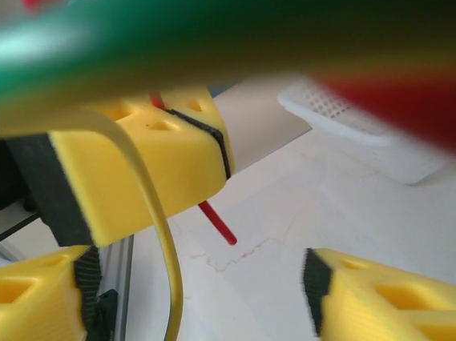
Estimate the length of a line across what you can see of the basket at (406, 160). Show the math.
Physical span ≈ 23.7 cm
Edge pixels: (282, 91), (429, 173)
Span in the image = sqrt((429 - 282)^2 + (173 - 91)^2) = 168 px
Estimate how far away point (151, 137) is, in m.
0.071
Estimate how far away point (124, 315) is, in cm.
45.6
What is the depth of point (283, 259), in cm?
38.7
